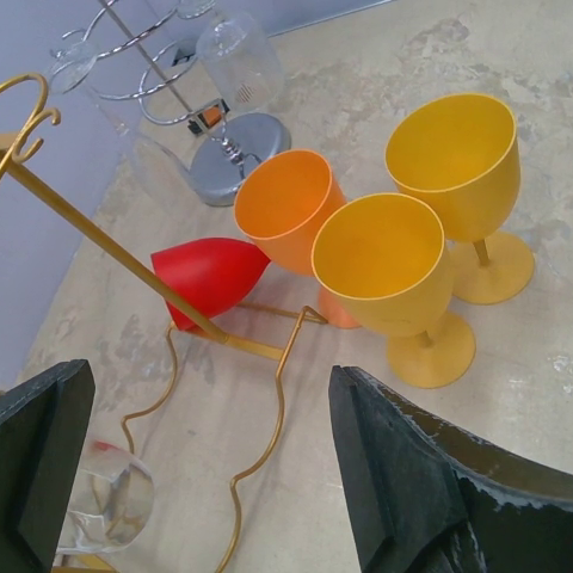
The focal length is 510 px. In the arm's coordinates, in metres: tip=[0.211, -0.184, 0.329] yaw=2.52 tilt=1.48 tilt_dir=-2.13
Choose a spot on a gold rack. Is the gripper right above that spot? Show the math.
Gold rack: at (1, 146)
Spot straight below the gripper: (449, 542)
Offset right in the picture ≈ -0.128 m
Offset up in the picture ≈ 0.161 m
Picture right, in the arm's axes = (cos(yaw), sin(yaw)) = (cos(2.52), sin(2.52)) = (-0.813, 0.582)
Picture up, in the arm's axes = (-sin(yaw), cos(yaw)) = (-0.582, -0.813)
Move = offset right · picture right + offset up · picture up = -0.128 · (-0.813, 0.582) + 0.161 · (-0.582, -0.813) = (0.010, -0.205) m
New position = tip + move = (0.211, -0.184) + (0.010, -0.205) = (0.221, -0.389) m
Distance to move = √(0.010² + (-0.205)²) = 0.205 m
Lined up (within 0.02 m)? 0.205 ≥ 0.02, so no
